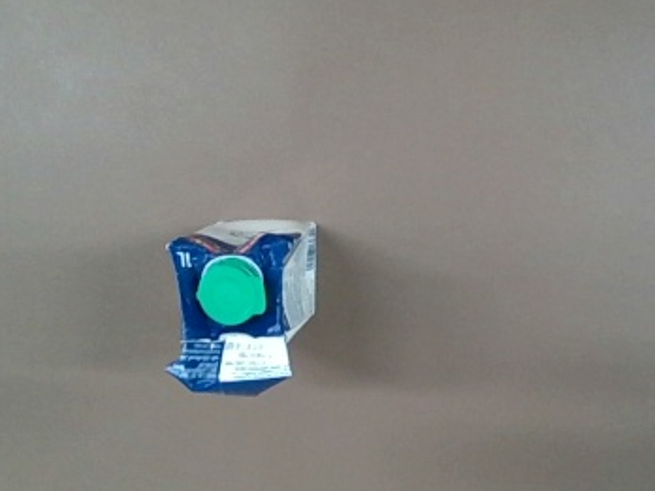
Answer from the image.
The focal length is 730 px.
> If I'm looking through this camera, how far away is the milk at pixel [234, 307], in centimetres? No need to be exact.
35 cm.
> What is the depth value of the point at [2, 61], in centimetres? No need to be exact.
55 cm.
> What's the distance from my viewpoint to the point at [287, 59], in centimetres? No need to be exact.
54 cm.
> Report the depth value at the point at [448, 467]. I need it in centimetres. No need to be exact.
56 cm.
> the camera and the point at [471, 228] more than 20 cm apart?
Yes.
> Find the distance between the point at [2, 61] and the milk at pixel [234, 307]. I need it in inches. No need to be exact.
13 in.
